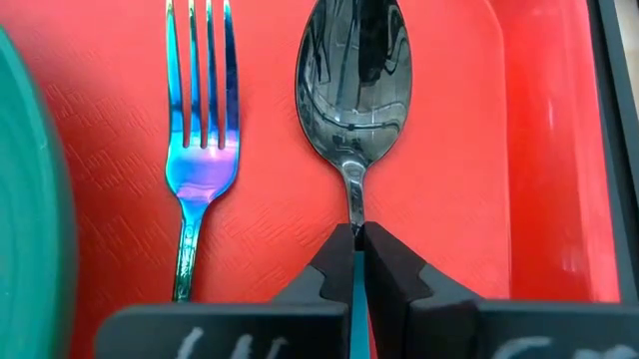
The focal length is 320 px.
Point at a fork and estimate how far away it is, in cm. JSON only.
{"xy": [203, 159], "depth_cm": 10.8}
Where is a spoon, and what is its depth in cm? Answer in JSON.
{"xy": [353, 79], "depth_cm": 10.8}
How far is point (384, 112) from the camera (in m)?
0.112
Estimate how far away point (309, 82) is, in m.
0.106
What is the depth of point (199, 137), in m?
0.110
